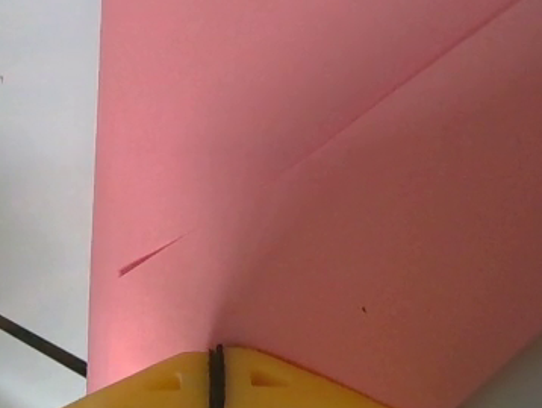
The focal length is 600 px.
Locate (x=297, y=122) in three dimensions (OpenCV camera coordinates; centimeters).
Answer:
(0.3, -1.0, 7.5)

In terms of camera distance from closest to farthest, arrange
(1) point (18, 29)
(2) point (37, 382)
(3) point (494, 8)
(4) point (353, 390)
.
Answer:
(3) point (494, 8) < (4) point (353, 390) < (1) point (18, 29) < (2) point (37, 382)

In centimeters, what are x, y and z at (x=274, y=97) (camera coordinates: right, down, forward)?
(0.0, -1.4, 7.6)

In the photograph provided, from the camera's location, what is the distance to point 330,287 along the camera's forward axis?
79mm

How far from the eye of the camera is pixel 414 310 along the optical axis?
7.4 cm

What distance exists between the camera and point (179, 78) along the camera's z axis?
0.275 ft

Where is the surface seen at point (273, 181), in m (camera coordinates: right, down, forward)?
(0.000, -0.003, 0.080)

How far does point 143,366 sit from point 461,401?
54 mm

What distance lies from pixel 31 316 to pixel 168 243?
5.2cm

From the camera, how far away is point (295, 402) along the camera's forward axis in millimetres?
75

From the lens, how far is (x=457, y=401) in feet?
0.24

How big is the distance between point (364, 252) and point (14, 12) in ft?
0.25

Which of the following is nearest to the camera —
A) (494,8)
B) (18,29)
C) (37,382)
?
(494,8)

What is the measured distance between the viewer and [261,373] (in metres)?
0.08

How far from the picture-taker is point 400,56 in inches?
2.60

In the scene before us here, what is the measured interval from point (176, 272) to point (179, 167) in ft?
0.06

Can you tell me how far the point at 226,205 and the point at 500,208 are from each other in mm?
36

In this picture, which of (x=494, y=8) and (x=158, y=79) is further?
(x=158, y=79)

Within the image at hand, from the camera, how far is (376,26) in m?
0.07

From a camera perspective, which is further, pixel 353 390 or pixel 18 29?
pixel 18 29

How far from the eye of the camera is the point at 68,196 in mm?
109

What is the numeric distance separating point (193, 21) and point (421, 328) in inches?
1.93

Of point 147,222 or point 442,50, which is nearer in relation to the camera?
point 442,50
